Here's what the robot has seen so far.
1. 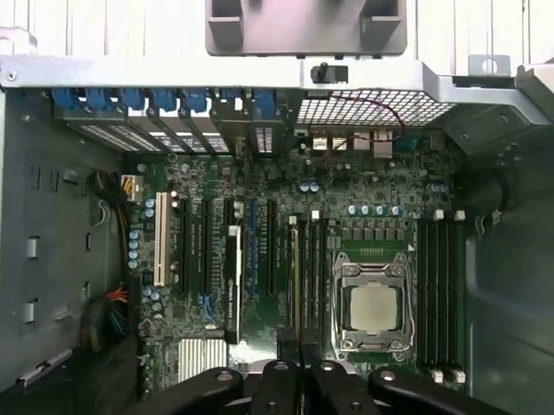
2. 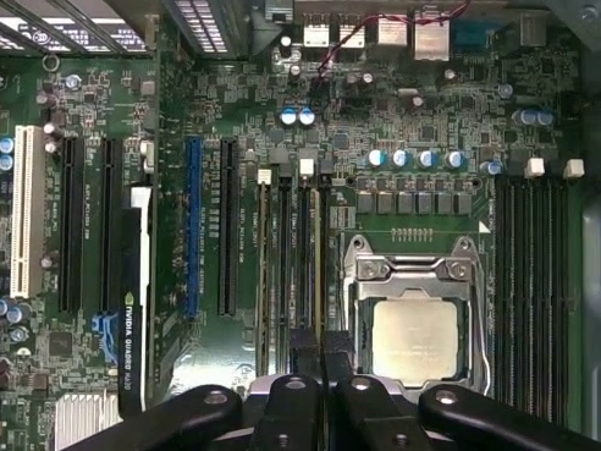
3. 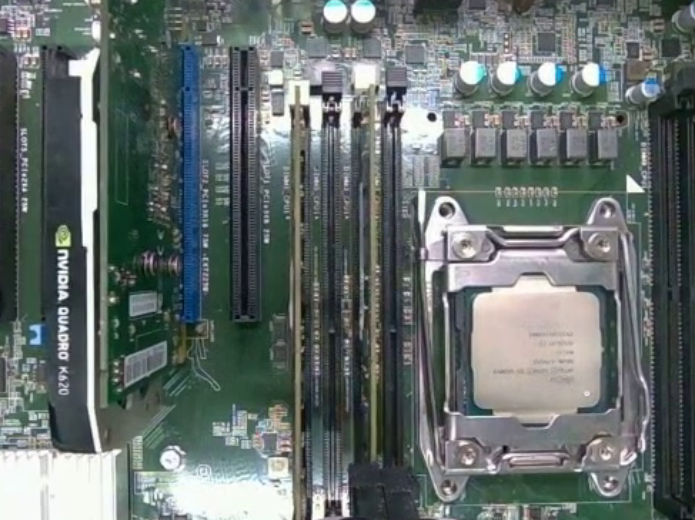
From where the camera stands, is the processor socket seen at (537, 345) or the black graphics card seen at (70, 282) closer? The black graphics card.
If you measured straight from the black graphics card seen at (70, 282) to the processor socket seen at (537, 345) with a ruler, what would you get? Approximately 141 millimeters.
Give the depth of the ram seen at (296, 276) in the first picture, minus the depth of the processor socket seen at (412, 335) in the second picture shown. 78 millimeters.
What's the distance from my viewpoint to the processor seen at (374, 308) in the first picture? Approximately 319 millimeters.
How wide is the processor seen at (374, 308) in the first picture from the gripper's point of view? Approximately 45 millimeters.
